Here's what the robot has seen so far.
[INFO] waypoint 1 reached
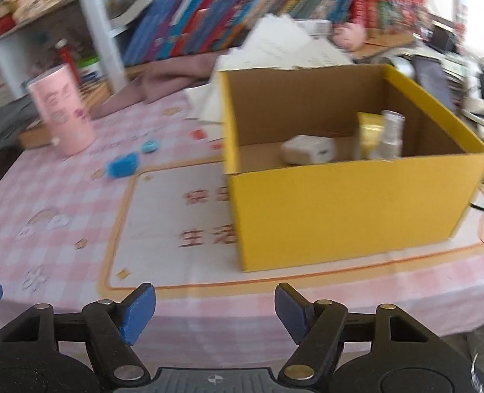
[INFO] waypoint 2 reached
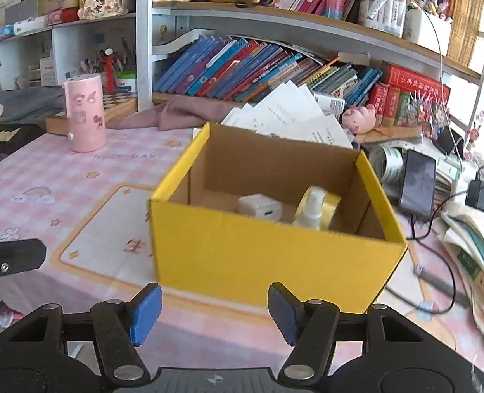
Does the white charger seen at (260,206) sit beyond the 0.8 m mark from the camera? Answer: No.
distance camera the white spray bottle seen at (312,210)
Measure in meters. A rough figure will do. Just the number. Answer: 0.29
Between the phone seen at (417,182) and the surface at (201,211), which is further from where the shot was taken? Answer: phone seen at (417,182)
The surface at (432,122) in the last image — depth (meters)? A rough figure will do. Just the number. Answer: 0.66
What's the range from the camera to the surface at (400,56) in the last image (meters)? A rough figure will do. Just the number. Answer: 0.76
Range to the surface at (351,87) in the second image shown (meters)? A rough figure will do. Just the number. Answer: 0.73
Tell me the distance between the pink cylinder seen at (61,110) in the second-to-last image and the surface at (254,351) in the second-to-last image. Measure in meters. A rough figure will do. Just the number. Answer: 0.48
